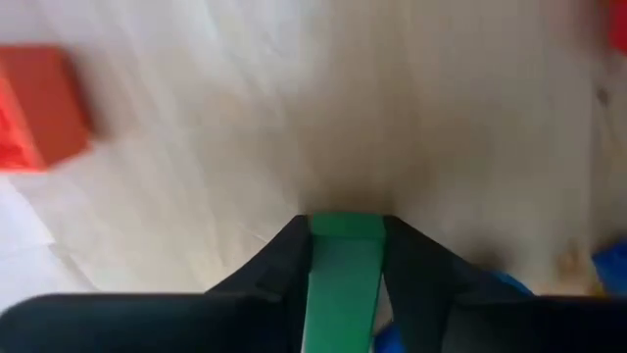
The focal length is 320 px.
<question>Work out how much the end effector should move sideways and vertically to point at the green block near (343, 270). Answer in a sentence.</question>
<answer>The sideways and vertical offset from the gripper's axis to the green block near (343, 270) is 2 mm left and 5 mm down.</answer>
<question>How far is the orange block near (39, 109) displaced vertically from the end effector's aim, in the end effector frame? Answer in a sentence.</question>
<answer>In the eye-in-hand camera, the up/down gap between the gripper's aim and the orange block near (39, 109) is 45 mm up.</answer>
<question>Say whether the orange block near (39, 109) is left of the gripper.</question>
<answer>yes</answer>
